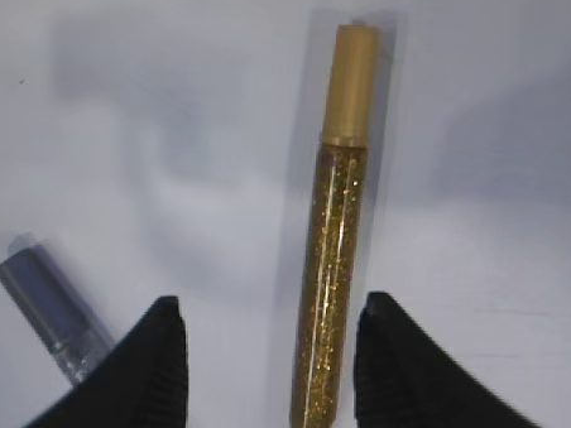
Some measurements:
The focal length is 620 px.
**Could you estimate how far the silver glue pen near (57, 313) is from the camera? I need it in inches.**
7.7

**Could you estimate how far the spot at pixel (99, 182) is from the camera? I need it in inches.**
7.7

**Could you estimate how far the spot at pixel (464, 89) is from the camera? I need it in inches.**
6.7

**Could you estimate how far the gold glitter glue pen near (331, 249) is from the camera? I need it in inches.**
6.9

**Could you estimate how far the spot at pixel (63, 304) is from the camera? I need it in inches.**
7.8

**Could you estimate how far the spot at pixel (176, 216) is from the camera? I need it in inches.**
7.6

